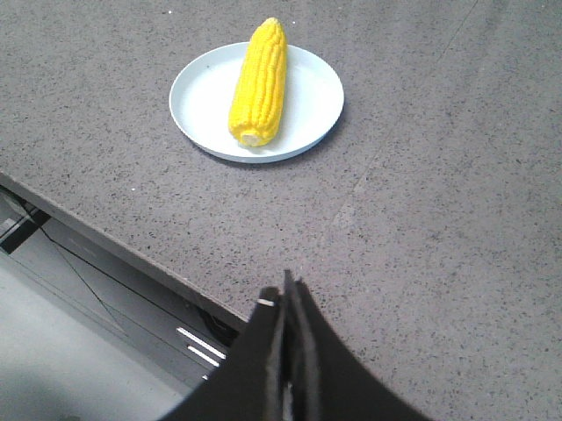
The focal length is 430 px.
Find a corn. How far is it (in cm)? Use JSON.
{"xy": [256, 109], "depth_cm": 40.7}
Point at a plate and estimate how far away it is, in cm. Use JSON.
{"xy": [202, 92], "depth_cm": 48.1}
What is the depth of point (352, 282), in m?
0.35
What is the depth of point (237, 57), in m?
0.51
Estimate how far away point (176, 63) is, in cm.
52.0
